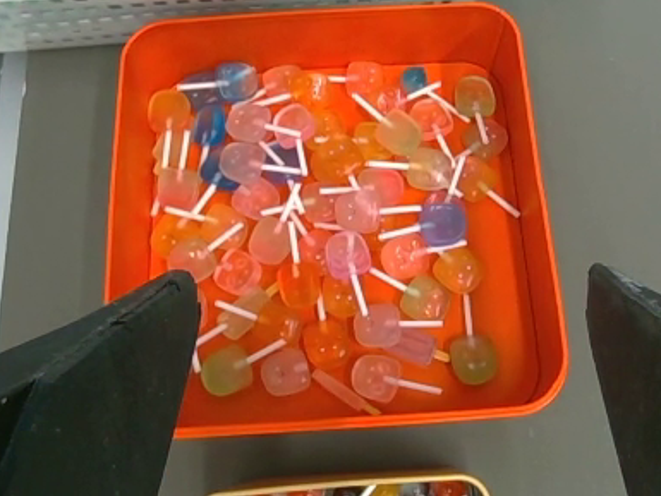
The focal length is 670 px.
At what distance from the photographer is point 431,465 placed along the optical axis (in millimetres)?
308

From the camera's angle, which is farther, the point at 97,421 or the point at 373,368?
the point at 373,368

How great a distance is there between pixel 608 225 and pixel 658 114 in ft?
0.233

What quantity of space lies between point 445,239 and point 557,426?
100mm

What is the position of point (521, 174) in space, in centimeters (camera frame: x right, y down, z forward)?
(9.0, -3.5, 31.1)

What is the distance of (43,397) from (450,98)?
0.959ft

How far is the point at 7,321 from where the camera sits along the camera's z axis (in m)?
0.343

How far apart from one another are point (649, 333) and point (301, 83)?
26.6 centimetres

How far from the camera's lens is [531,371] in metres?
0.309

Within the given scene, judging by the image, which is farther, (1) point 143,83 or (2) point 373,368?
(1) point 143,83

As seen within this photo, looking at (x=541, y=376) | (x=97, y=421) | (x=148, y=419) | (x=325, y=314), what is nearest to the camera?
(x=97, y=421)

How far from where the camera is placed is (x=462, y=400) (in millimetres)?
307

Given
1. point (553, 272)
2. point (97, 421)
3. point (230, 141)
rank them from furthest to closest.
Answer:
point (230, 141) → point (553, 272) → point (97, 421)

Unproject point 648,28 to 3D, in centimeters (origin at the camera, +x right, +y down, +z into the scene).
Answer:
(17.8, -12.3, 35.4)

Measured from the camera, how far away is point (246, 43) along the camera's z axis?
331 millimetres

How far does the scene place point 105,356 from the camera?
108mm

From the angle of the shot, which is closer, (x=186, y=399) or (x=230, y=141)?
(x=186, y=399)

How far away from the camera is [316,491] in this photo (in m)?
0.293

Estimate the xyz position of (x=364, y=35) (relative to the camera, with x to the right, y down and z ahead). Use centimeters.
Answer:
(1.7, -10.5, 32.5)

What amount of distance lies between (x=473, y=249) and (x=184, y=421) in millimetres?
156

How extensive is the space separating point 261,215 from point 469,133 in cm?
11.3

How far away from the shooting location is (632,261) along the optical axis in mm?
323

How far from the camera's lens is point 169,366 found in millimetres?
136
